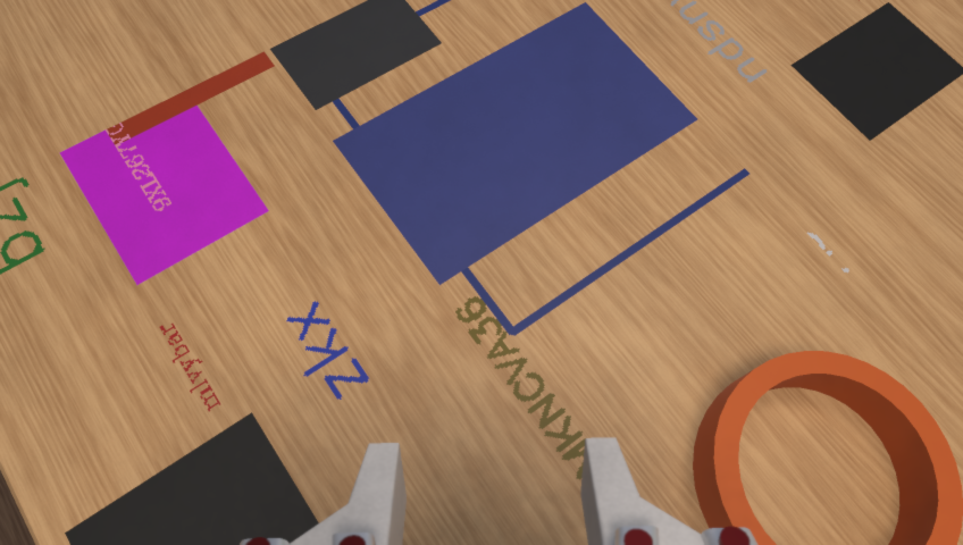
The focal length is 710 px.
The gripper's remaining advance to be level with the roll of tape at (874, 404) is 0.11 m.
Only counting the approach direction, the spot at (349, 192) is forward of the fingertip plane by 0.20 m.
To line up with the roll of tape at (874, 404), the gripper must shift right.
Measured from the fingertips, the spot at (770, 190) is 0.26 m away.
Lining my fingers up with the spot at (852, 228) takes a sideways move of 0.18 m to the right.
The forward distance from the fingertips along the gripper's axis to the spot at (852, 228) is 0.19 m.
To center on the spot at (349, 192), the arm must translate left.
